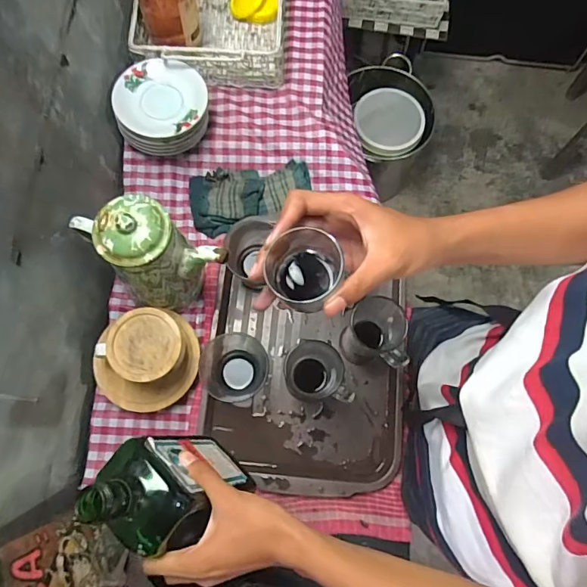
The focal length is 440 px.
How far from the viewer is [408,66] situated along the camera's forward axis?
1405 mm

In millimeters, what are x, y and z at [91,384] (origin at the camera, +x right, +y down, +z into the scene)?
(-315, 142, 690)

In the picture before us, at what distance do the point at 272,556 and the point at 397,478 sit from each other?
34.2 cm

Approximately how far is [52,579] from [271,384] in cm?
36.1

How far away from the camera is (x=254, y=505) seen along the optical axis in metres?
0.389

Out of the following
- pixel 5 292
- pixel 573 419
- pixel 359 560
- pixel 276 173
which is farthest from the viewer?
pixel 276 173

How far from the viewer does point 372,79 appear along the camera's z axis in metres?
1.385

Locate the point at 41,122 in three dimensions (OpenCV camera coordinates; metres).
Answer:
(-0.307, -0.209, 0.541)

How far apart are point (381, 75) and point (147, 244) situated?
3.762 feet

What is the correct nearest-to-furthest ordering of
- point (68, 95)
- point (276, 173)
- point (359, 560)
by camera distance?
point (359, 560) < point (68, 95) < point (276, 173)

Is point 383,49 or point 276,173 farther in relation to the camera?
point 383,49

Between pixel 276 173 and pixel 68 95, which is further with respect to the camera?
pixel 276 173

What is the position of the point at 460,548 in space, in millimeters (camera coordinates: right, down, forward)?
(178, 271, 473)

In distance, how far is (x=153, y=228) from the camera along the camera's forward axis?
0.549 metres

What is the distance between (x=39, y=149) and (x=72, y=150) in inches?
4.09

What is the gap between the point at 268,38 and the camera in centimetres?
83.8

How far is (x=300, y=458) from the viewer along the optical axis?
665 mm

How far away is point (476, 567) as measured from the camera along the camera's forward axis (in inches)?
17.97

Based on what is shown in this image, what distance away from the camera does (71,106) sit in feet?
2.004

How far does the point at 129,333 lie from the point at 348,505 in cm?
39.9

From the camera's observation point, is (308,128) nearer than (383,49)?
Yes

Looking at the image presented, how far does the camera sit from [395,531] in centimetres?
64.2

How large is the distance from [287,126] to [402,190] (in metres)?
0.939
